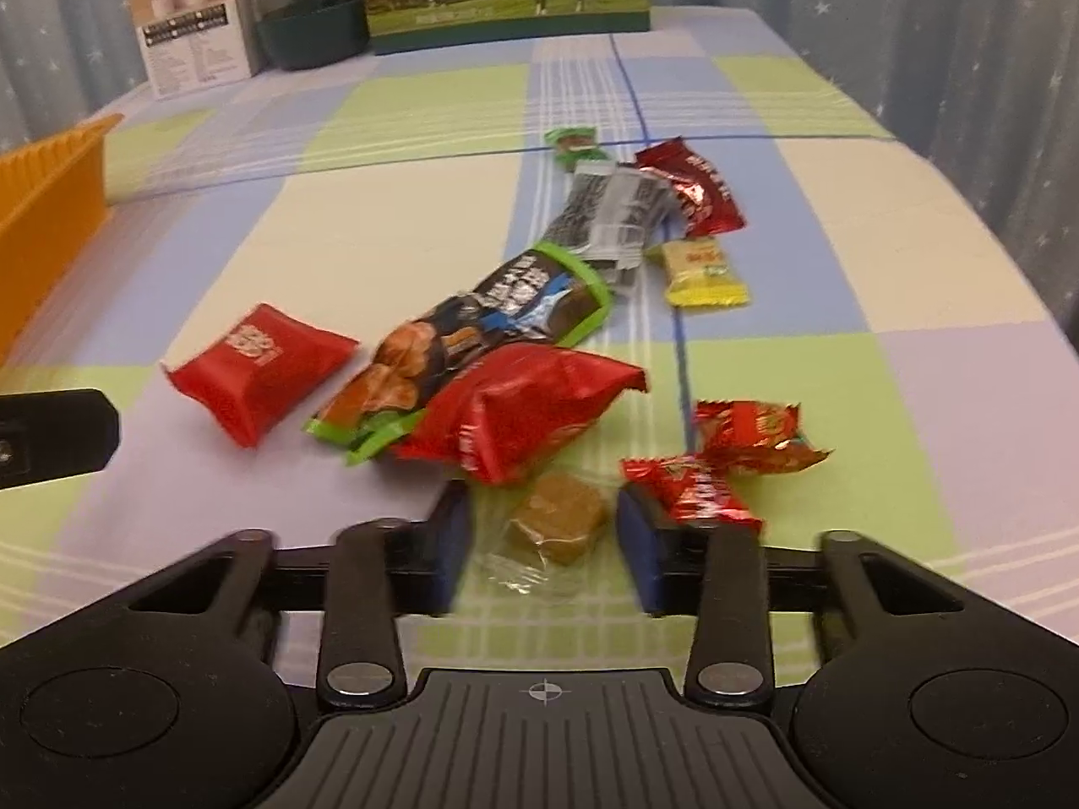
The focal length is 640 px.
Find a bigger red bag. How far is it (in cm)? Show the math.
Pixel: (530, 411)
Edges: (481, 358), (550, 456)
Apparent size = sqrt((550 - 481)^2 + (456 - 358)^2) = 120 px
Real size: about 3.3 cm
Distance = focal length * real size / apparent size = 640 * 3.3 / 120 = 17.6 cm
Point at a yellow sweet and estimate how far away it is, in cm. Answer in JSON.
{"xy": [703, 272], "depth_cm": 23.4}
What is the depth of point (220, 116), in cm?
48.4
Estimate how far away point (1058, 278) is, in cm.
82.6
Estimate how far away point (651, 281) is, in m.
0.250
